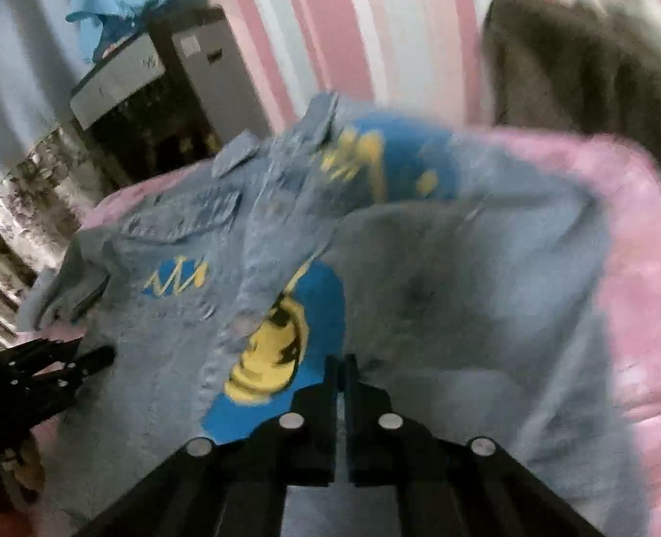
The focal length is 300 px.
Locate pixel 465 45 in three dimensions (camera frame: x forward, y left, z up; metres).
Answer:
(0.519, -0.319, 0.548)

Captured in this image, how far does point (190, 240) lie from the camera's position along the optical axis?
9.78 inches

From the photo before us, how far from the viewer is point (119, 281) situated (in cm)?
26.2

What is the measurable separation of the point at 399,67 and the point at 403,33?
97 millimetres

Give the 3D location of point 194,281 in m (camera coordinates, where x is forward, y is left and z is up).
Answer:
(0.223, 0.109, -0.009)

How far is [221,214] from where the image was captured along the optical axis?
9.81 inches

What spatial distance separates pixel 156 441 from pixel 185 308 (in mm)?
102

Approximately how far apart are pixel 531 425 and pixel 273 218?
0.207 meters

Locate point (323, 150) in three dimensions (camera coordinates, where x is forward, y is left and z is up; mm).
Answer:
(223, 6, 93)

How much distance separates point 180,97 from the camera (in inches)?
18.79

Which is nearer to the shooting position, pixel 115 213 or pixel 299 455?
pixel 299 455

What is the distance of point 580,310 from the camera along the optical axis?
12.3 cm

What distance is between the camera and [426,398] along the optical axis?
0.124 m

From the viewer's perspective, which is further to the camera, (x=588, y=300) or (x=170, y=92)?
(x=170, y=92)

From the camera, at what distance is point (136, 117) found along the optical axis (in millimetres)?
502

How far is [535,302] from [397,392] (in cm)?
9.3

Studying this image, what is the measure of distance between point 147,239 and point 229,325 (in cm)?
14.2

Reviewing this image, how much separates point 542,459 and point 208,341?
203 millimetres

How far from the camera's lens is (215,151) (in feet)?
1.943

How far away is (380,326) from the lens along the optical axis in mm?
149

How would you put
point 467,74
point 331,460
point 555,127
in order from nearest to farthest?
1. point 331,460
2. point 555,127
3. point 467,74

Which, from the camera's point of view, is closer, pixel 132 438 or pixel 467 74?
pixel 132 438

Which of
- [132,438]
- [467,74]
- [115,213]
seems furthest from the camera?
[467,74]
